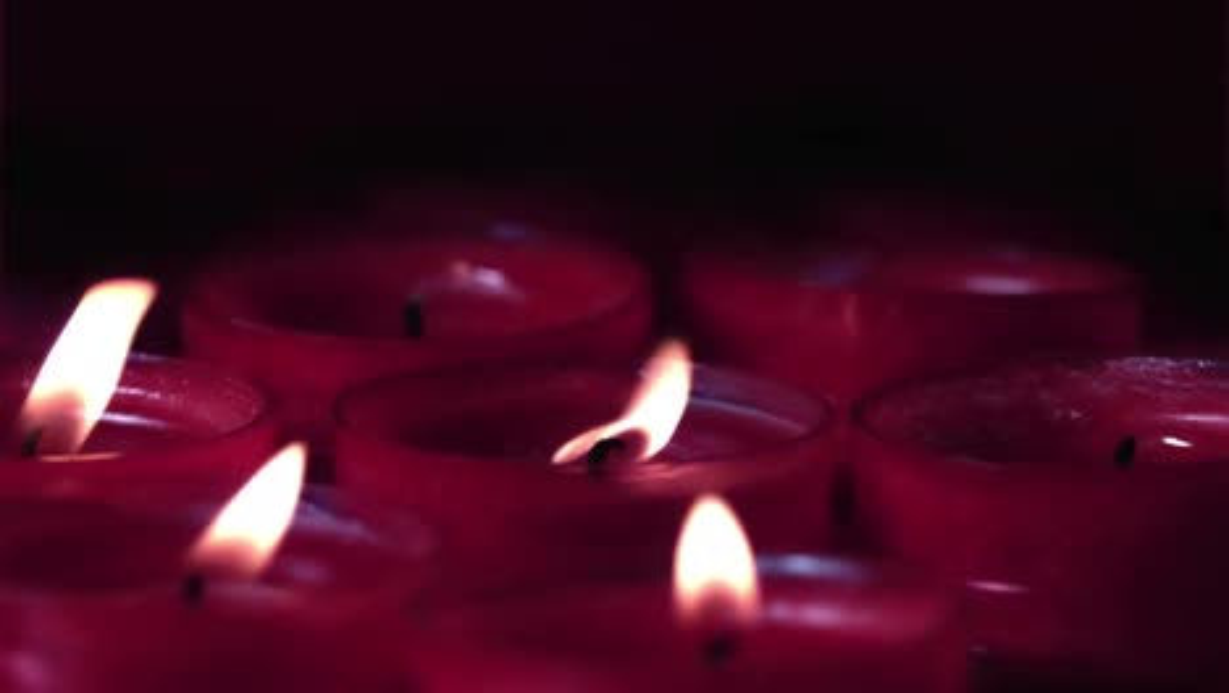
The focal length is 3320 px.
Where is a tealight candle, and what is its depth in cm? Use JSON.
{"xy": [589, 471], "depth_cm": 24.3}
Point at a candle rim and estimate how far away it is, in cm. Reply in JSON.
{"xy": [526, 368], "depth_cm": 27.6}
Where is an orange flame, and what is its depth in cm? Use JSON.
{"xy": [85, 363], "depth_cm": 27.2}
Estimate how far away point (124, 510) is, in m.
0.242
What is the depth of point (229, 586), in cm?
22.9
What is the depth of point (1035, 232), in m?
0.356
